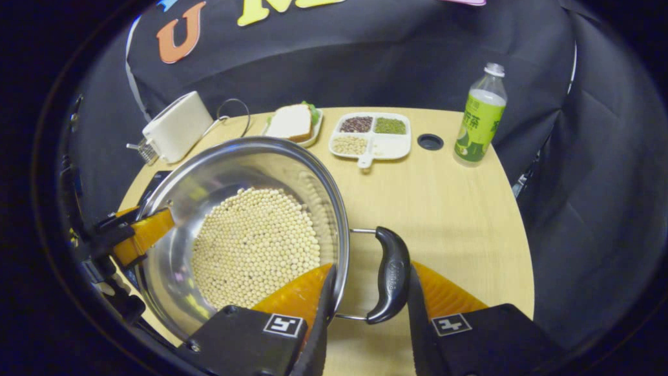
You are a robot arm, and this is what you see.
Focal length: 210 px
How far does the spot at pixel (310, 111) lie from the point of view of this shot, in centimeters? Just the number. 48.1
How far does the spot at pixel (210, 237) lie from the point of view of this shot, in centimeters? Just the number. 22.9
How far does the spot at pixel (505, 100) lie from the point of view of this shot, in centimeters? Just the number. 20.1
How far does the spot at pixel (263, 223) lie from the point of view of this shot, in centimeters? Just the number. 23.1
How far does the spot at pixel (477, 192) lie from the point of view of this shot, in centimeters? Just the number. 28.4
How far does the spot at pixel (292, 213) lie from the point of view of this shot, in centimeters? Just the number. 22.9
